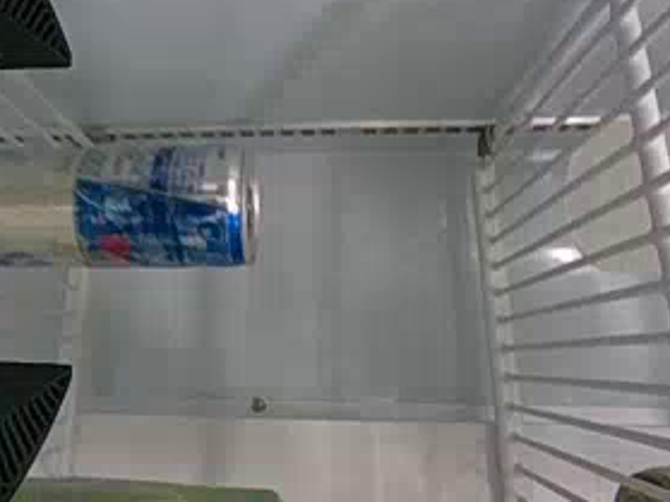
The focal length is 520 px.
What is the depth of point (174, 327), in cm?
36.4
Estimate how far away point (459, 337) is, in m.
0.35
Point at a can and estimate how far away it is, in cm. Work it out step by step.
Location: (106, 207)
Opposite edges: (96, 150), (96, 265)
Apparent size = 265 − 150 = 115 px
Real size ≈ 4.8 cm
Distance = focal length × real size ÷ apparent size = 520 × 4.8 ÷ 115 = 21.7 cm
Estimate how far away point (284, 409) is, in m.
0.35
